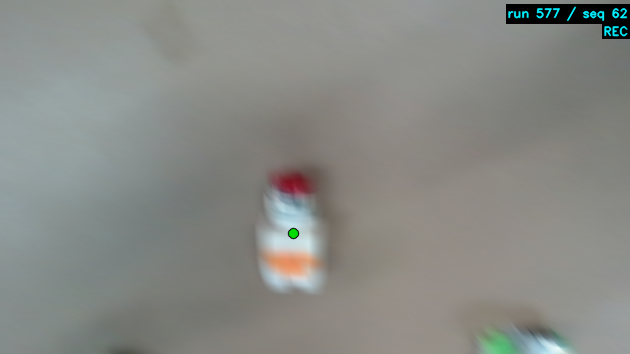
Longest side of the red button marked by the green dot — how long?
about 8.0 centimetres
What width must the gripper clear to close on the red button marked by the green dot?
about 3.7 centimetres
